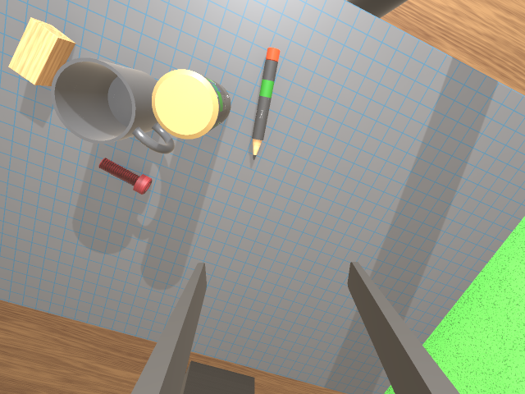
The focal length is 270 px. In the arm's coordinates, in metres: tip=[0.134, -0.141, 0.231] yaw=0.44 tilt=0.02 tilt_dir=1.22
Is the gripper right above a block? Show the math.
Block: at (41, 52)
Where the gripper would land: (262, 165)
Error right in the picture ≈ -0.236 m
Error up in the picture ≈ 0.131 m
Picture right, in the arm's axes = (cos(yaw), sin(yaw)) = (cos(0.44), sin(0.44)) = (0.905, 0.426)
Picture up, in the arm's axes = (-sin(yaw), cos(yaw)) = (-0.426, 0.905)
Move = error right × picture right + error up × picture up = -0.236 × (0.905, 0.426) + 0.131 × (-0.426, 0.905) = (-0.269, 0.018) m
Target = tip + move = (0.134, -0.141) + (-0.269, 0.018) = (-0.135, -0.123) m
Distance to move = √((-0.269)² + 0.018²) = 0.270 m
Lined up (within 0.02 m)? 0.270 ≥ 0.02, so no
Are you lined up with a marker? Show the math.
Marker: at (265, 98)
Where the gripper would land: (262, 165)
Error right in the picture ≈ 0.003 m
Error up in the picture ≈ 0.086 m
Picture right, in the arm's axes = (cos(yaw), sin(yaw)) = (cos(0.44), sin(0.44)) = (0.905, 0.426)
Picture up, in the arm's axes = (-sin(yaw), cos(yaw)) = (-0.426, 0.905)
Move = error right × picture right + error up × picture up = 0.003 × (0.905, 0.426) + 0.086 × (-0.426, 0.905) = (-0.034, 0.079) m
Target = tip + move = (0.134, -0.141) + (-0.034, 0.079) = (0.100, -0.062) m
Distance to move = √((-0.034)² + 0.079²) = 0.086 m
Lined up (within 0.02 m)? 0.086 ≥ 0.02, so no
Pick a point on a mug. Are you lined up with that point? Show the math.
Mug: at (107, 103)
Where the gripper would land: (262, 165)
Error right in the picture ≈ -0.189 m
Error up in the picture ≈ 0.080 m
Picture right, in the arm's axes = (cos(yaw), sin(yaw)) = (cos(0.44), sin(0.44)) = (0.905, 0.426)
Picture up, in the arm's axes = (-sin(yaw), cos(yaw)) = (-0.426, 0.905)
Move = error right × picture right + error up × picture up = -0.189 × (0.905, 0.426) + 0.080 × (-0.426, 0.905) = (-0.205, -0.008) m
Target = tip + move = (0.134, -0.141) + (-0.205, -0.008) = (-0.071, -0.149) m
Distance to move = √((-0.205)² + (-0.008)²) = 0.205 m
Lined up (within 0.02 m)? 0.205 ≥ 0.02, so no
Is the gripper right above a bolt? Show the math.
Bolt: at (126, 176)
Where the gripper would land: (262, 165)
Error right in the picture ≈ -0.175 m
Error up in the picture ≈ -0.008 m
Picture right, in the arm's axes = (cos(yaw), sin(yaw)) = (cos(0.44), sin(0.44)) = (0.905, 0.426)
Picture up, in the arm's axes = (-sin(yaw), cos(yaw)) = (-0.426, 0.905)
Move = error right × picture right + error up × picture up = -0.175 × (0.905, 0.426) + (-0.008) × (-0.426, 0.905) = (-0.155, -0.082) m
Target = tip + move = (0.134, -0.141) + (-0.155, -0.082) = (-0.021, -0.223) m
Distance to move = √((-0.155)² + (-0.082)²) = 0.175 m
Lined up (within 0.02 m)? 0.175 ≥ 0.02, so no
